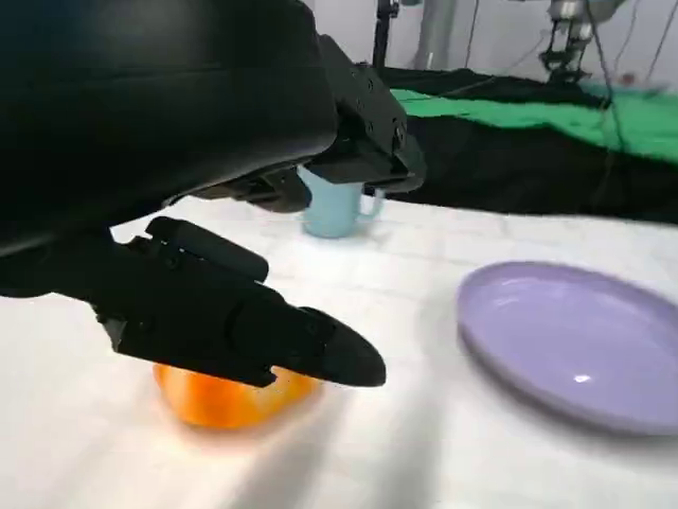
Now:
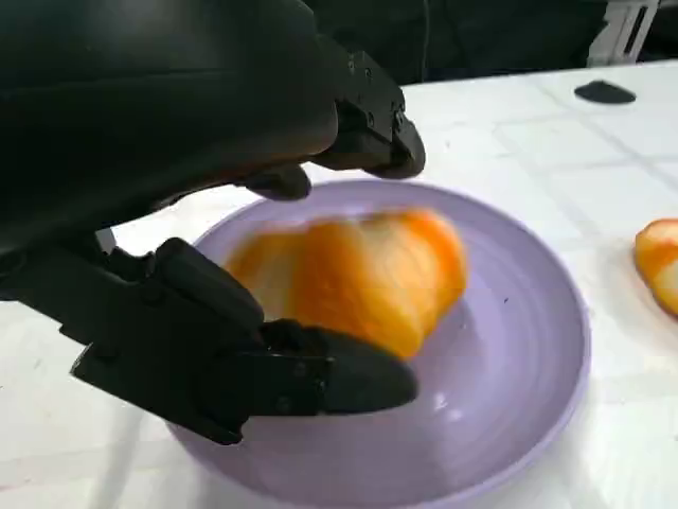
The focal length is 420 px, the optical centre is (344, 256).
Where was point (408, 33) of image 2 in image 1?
[587, 179]
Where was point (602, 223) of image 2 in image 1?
out of view
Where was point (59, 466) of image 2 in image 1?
[397, 370]
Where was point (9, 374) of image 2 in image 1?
[350, 319]
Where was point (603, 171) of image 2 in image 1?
out of view
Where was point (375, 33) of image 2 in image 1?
[559, 174]
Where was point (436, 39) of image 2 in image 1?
[611, 189]
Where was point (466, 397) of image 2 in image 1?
[657, 411]
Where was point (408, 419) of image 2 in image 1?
[616, 410]
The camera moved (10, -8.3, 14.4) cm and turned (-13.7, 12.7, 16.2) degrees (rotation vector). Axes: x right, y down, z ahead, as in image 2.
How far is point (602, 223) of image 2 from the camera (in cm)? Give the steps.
In image 1: out of view, so can't triangulate
Depth by eye ≈ 27.9 cm
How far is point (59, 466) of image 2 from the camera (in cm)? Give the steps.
In image 1: (397, 370)
Lens distortion: small
Without the rotation = (397, 370) rotated by (13.7, -12.7, -16.2) degrees = (319, 262)
Parallax in x = 319 - 59 = 260 px
Pixels from centre = 319 - 344 = -25 px
Depth = (focal length × move right - pixels from centre × move ahead) / parallax = (420 × 10 - (-25) × 14.4) / 260 = (4200 - (-360)) / 260 = 4560 / 260 = 17.5 cm
